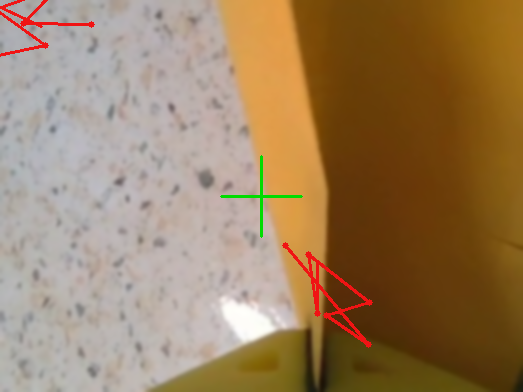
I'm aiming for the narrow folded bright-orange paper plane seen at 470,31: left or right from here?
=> right
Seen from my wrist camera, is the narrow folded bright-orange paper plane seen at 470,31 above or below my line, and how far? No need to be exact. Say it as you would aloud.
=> up: forty-six millimetres
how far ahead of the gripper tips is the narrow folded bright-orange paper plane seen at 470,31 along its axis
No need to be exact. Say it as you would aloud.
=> seventeen millimetres
